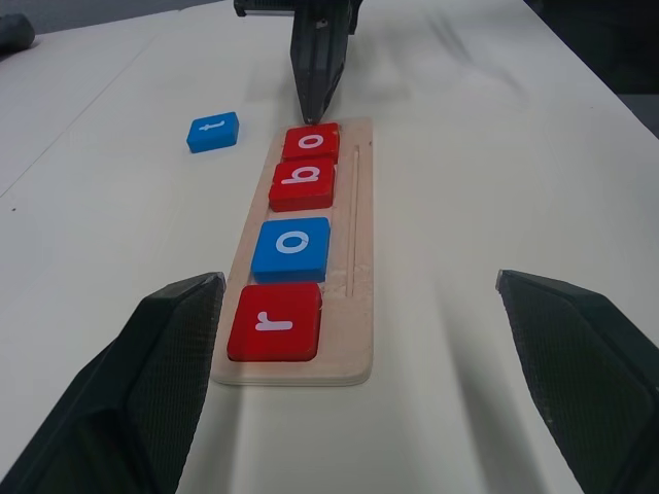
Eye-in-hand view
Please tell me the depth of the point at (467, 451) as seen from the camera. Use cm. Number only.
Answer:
11.1
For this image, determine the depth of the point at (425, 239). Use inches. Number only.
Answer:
6.7
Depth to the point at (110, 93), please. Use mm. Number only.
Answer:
353
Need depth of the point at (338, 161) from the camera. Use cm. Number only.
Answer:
20.8
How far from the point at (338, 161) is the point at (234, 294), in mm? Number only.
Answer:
92
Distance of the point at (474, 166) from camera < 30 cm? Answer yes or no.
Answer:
yes
